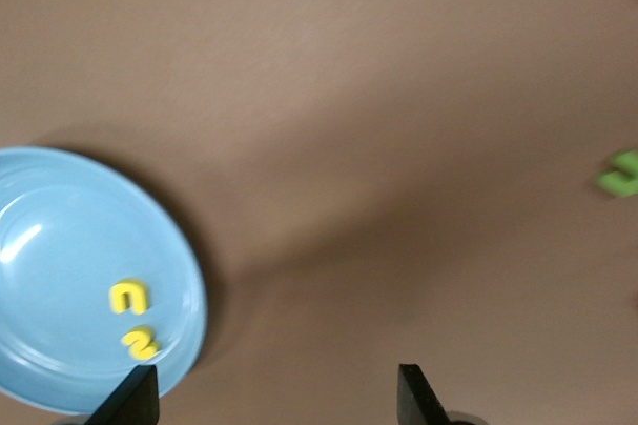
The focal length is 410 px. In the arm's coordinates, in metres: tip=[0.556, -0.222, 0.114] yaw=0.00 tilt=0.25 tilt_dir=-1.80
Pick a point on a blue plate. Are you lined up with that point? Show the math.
Blue plate: pixel (60, 227)
Spot straight below the gripper: (299, 253)
Offset right in the picture ≈ -0.162 m
Offset up in the picture ≈ 0.020 m
Picture right, in the arm's axes = (cos(yaw), sin(yaw)) = (cos(0.00), sin(0.00)) = (1.000, 0.000)
Picture up, in the arm's axes = (-sin(yaw), cos(yaw)) = (0.000, 1.000)
Move = offset right × picture right + offset up × picture up = -0.162 × (1.000, 0.000) + 0.020 × (0.000, 1.000) = (-0.162, 0.020) m
Goal = tip + move = (0.556, -0.222) + (-0.162, 0.020) = (0.394, -0.202) m
Distance to move = √((-0.162)² + 0.020²) = 0.163 m
Lined up (within 0.02 m)? 0.163 ≥ 0.02, so no
